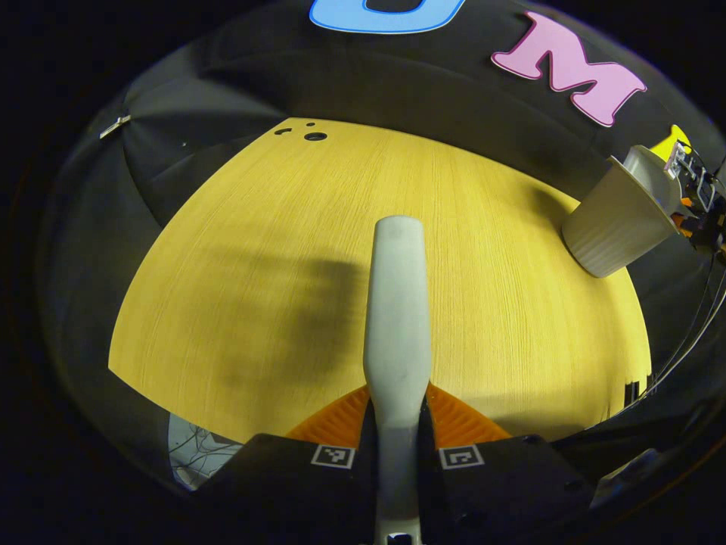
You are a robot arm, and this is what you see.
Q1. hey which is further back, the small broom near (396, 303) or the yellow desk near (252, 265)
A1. the yellow desk

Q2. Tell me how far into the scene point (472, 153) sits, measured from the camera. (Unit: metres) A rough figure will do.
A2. ~0.55 metres

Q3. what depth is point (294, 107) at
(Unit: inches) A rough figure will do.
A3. ~22 inches

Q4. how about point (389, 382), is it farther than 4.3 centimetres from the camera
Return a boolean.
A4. true

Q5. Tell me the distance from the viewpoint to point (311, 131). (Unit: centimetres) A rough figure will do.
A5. ~54 centimetres

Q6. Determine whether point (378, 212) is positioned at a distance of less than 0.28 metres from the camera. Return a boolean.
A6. false

